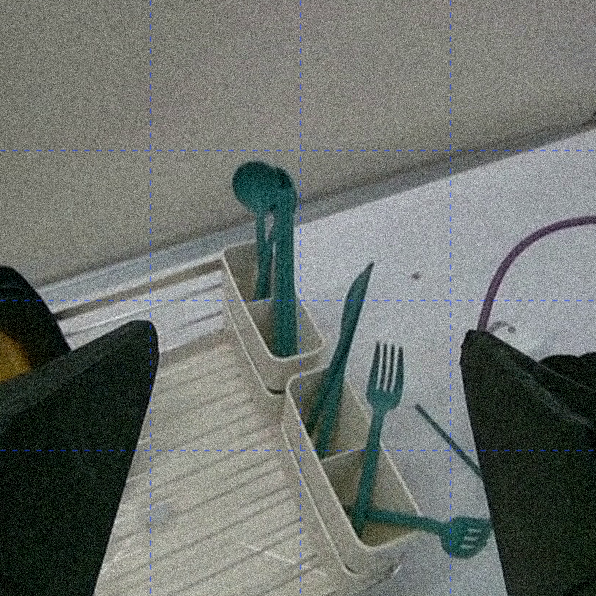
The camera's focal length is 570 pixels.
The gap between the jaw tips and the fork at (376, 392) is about 9.1 inches.
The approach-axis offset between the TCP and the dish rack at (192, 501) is 3.1 inches.
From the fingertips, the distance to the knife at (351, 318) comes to 9.3 inches.
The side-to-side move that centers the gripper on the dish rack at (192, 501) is 4.5 inches to the left.
